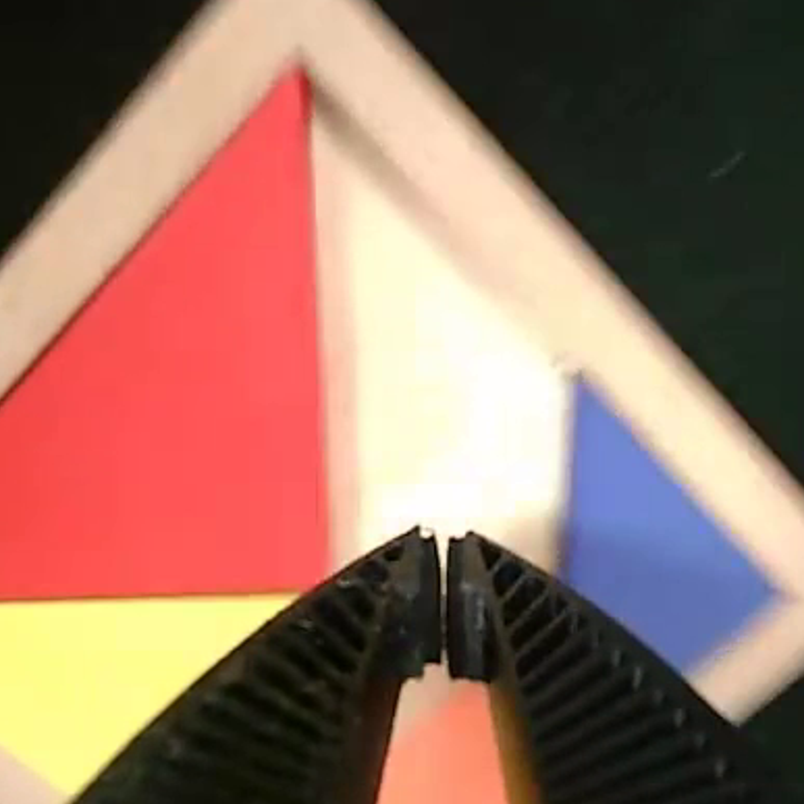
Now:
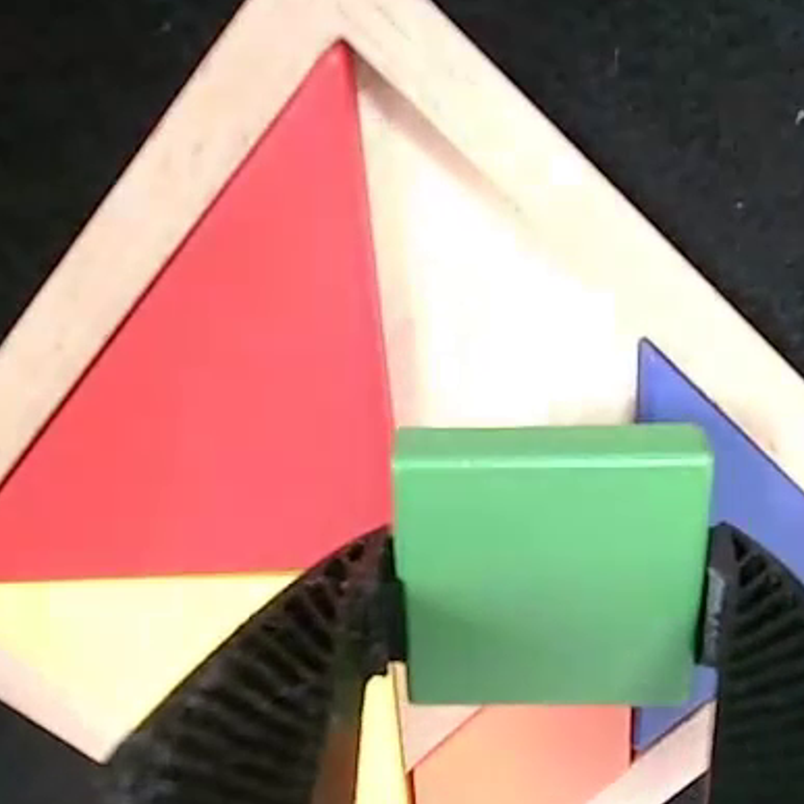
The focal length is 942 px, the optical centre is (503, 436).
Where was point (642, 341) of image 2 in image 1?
[577, 377]
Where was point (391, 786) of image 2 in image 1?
out of view
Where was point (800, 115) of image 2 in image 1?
[726, 168]
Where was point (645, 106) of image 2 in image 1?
[584, 151]
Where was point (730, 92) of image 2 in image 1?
[662, 143]
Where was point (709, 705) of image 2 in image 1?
hidden
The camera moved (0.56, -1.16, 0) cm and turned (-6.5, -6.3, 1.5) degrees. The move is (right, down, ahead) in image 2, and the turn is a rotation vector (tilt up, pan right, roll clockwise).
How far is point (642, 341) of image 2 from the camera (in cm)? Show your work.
Match in image 1: (577, 377)
Lens distortion: small
With the camera's turn undone = (577, 377) rotated by (6.5, 6.3, -1.5) degrees = (681, 263)
Shift in y = 263 - 341 = -78 px
Pixels from centre = 263 - 436 = -173 px
Depth = (focal length * move down - pixels from centre * move ahead) / shift = (942 * (-1.16) - (-173) * 0) / (-78) = (-1092.72 - 0) / (-78) = -1092.72 / (-78) = 14.0 cm
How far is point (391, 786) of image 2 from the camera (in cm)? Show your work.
Match in image 1: out of view, so can't triangulate
Estimated depth: about 16.2 cm
